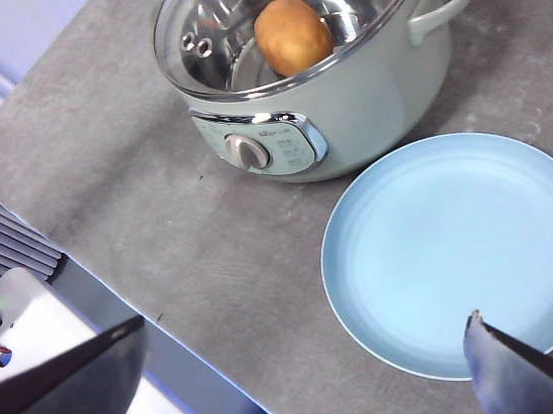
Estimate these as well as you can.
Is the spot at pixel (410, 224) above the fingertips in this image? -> Yep.
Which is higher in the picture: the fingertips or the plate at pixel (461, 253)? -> In the picture, the plate at pixel (461, 253) appears higher than the fingertips.
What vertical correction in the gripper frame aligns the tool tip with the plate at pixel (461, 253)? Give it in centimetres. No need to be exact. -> Move 7 centimetres down.
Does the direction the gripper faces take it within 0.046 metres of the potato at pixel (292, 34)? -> Nope.
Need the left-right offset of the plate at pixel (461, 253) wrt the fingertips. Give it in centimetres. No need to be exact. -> Right 12 centimetres.
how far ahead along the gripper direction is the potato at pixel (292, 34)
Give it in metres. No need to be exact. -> 0.31 metres.
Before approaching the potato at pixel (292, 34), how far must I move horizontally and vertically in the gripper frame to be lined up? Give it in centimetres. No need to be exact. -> Left 1 centimetre; up 10 centimetres.
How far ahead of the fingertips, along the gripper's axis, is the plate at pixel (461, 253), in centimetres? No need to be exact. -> 21 centimetres.
